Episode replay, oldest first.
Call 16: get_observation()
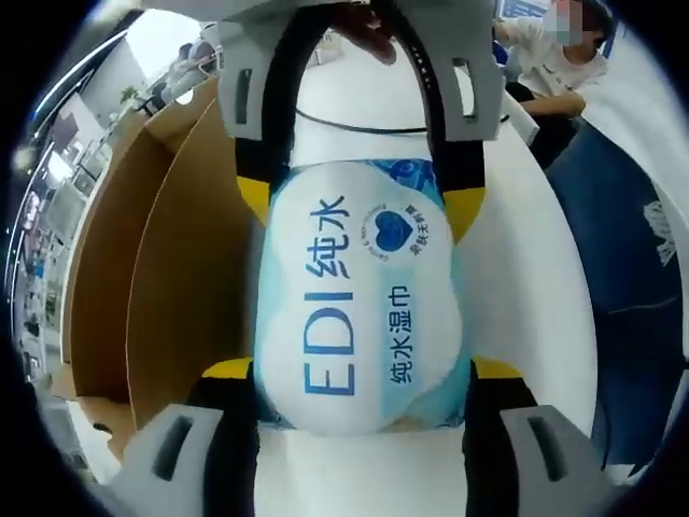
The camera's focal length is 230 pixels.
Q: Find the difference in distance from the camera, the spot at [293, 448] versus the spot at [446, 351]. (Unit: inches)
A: 1.3 in
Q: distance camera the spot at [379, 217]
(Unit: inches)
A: 3.5 in
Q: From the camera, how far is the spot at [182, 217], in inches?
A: 3.6 in
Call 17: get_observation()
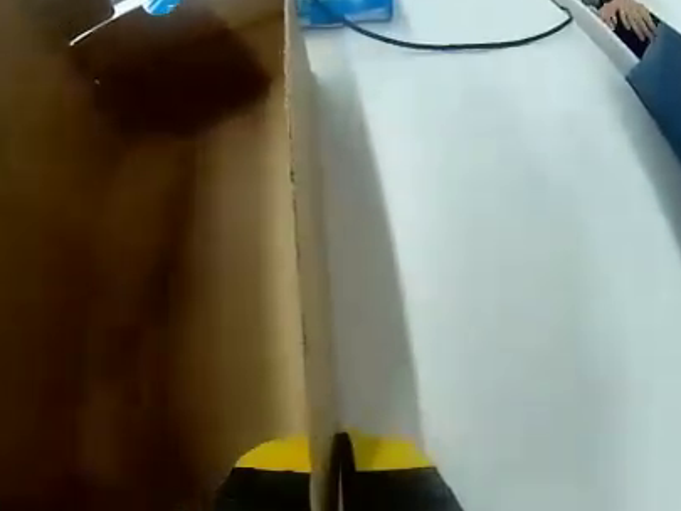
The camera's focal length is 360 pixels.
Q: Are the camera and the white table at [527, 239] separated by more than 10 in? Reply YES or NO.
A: NO
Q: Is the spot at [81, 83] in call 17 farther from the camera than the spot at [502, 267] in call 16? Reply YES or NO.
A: YES
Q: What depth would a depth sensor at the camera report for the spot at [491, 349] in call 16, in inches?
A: 4.7 in
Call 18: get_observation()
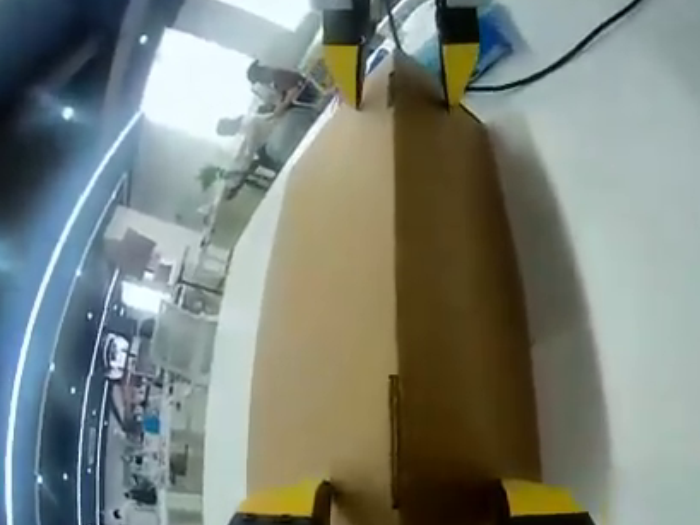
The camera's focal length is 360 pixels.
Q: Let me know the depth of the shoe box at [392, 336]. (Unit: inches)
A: 4.5 in
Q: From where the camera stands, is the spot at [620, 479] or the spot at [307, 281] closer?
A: the spot at [620, 479]
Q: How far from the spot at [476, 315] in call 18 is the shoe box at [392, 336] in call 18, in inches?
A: 1.9 in
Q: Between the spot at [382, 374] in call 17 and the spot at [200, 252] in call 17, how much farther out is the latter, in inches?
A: 1.5 in
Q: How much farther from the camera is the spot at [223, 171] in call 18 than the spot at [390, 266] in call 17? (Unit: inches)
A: 159.4 in
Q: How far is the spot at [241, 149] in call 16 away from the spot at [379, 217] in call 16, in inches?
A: 3.1 in
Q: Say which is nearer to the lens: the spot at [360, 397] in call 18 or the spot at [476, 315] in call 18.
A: the spot at [360, 397] in call 18
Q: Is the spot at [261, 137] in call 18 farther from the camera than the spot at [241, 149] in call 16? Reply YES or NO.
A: YES
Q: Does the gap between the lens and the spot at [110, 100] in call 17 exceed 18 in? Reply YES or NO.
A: NO
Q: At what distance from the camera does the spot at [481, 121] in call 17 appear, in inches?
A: 7.6 in
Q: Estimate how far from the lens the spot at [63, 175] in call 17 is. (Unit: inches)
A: 6.3 in
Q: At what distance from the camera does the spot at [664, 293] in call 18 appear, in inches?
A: 4.4 in
